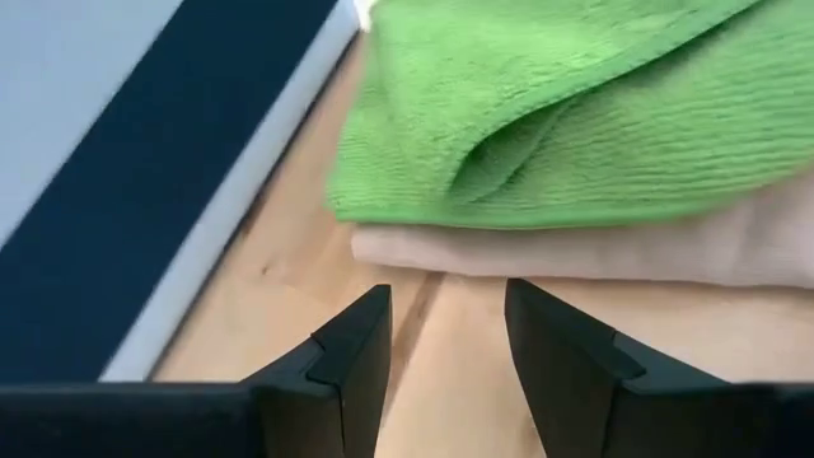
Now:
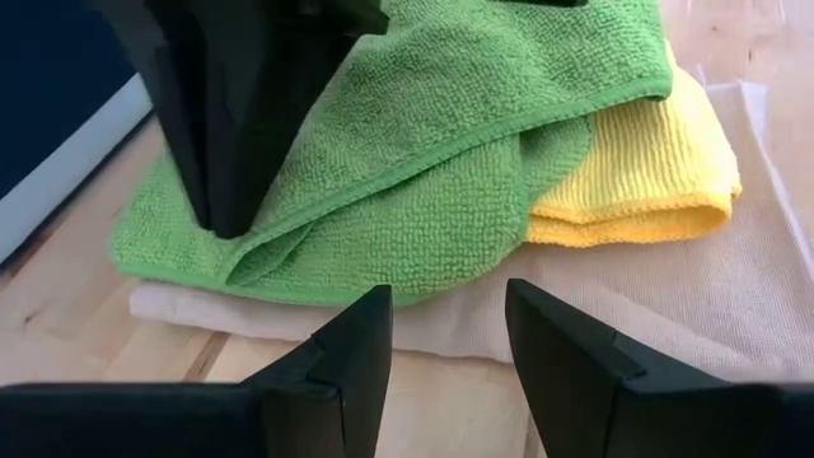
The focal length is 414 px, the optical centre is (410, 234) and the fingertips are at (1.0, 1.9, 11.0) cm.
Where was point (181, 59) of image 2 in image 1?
out of view
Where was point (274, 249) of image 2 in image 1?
[490, 164]
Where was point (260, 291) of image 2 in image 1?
[478, 220]
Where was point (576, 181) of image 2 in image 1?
out of view
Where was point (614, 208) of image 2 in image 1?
out of view
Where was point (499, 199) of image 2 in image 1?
out of view
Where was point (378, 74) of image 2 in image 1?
out of view
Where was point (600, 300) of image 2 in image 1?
out of view
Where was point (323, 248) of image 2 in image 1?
[559, 159]
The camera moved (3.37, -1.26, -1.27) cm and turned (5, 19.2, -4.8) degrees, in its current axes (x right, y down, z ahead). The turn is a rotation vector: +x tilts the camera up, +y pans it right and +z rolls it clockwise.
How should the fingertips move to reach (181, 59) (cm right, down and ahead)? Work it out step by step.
In image 1: out of view, so can't triangulate
Estimated depth ≈ 10.0 cm
Right of the camera = (x − centre x) × depth ÷ focal length = (181 − 410) × 10.0 ÷ 414 = -5.5 cm
Down from the camera = (y − centre y) × depth ÷ focal length = (59 − 234) × 10.0 ÷ 414 = -4.2 cm
From the fingertips = (right, down, depth) − fingertips = (-5.5, -4.2, 10.0) − (1.0, 1.9, 11.0) = (-6.5, -6.1, -1.0) cm
Between the fingers? no
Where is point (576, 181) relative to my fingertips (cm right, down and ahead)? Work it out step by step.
In image 1: out of view, so can't triangulate
Estimated depth ≈ 14.0 cm
Right of the camera = (x − centre x) × depth ÷ focal length = (576 − 410) × 14.0 ÷ 414 = 5.6 cm
Down from the camera = (y − centre y) × depth ÷ focal length = (181 − 234) × 14.0 ÷ 414 = -1.8 cm
From the fingertips = (right, down, depth) − fingertips = (5.6, -1.8, 14.0) − (1.0, 1.9, 11.0) = (4.6, -3.7, 3.0) cm
Between the fingers? no
